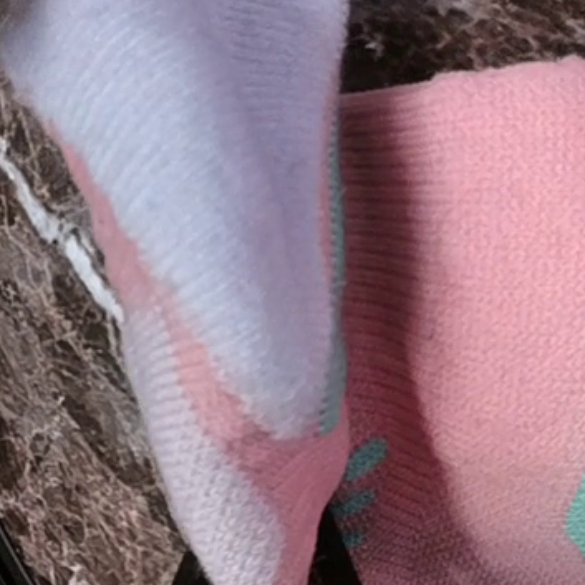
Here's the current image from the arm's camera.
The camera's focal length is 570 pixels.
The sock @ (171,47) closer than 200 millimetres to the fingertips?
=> yep
